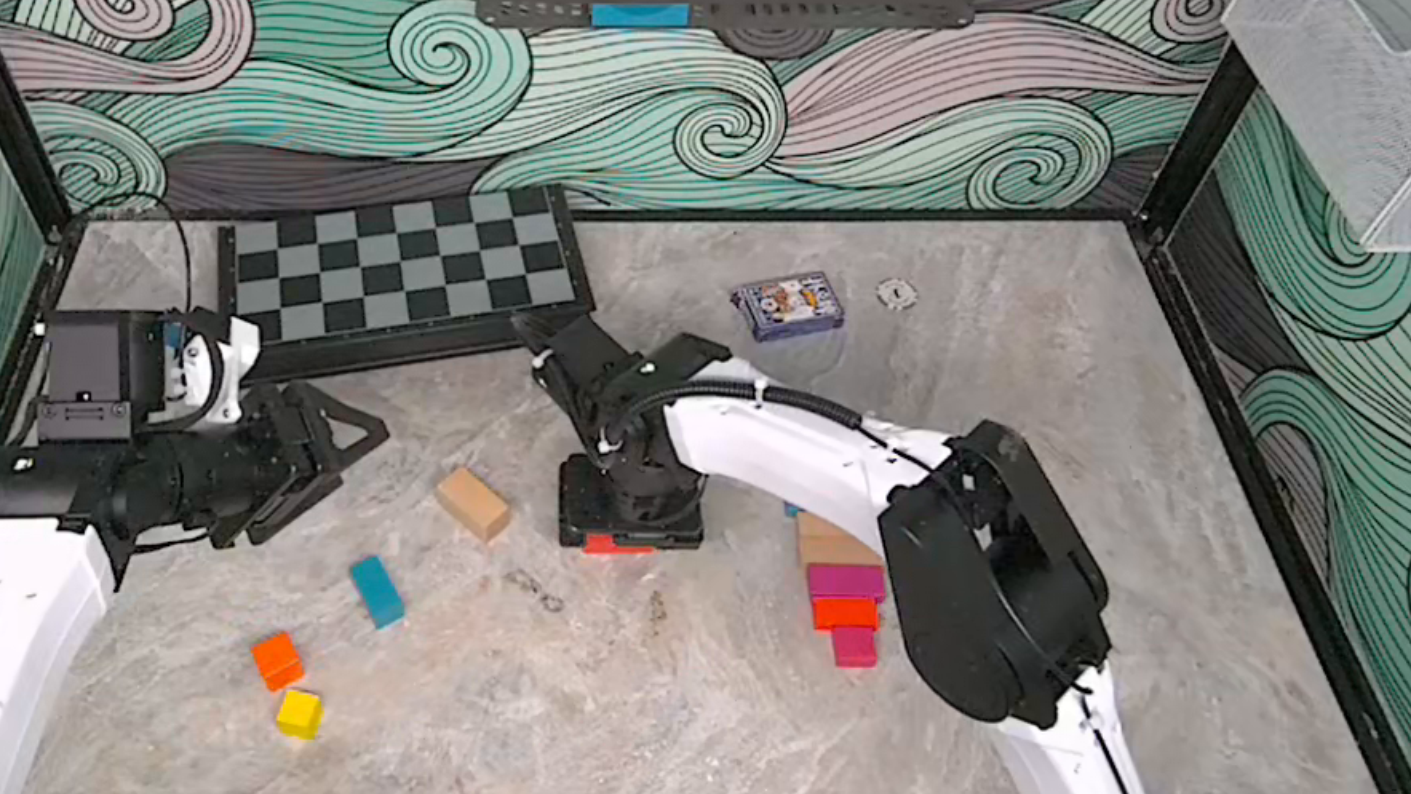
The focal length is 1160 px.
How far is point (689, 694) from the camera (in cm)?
90.5
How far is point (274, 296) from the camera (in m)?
1.114
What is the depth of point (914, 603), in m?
0.579
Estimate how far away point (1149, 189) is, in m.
1.251
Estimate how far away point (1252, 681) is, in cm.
91.3
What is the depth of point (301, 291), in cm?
112.1
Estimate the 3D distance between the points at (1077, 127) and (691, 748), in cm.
75.7
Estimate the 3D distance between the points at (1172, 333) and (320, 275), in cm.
84.0
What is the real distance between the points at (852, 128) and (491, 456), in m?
0.511
